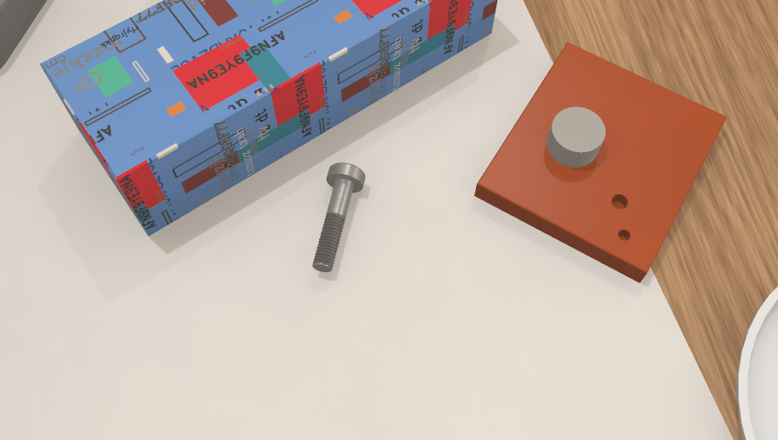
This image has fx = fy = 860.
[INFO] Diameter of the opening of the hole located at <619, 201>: 0.7 cm
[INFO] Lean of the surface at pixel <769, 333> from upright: 58 deg
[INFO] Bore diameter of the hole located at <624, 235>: 0.5 cm
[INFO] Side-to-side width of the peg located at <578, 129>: 2.1 cm
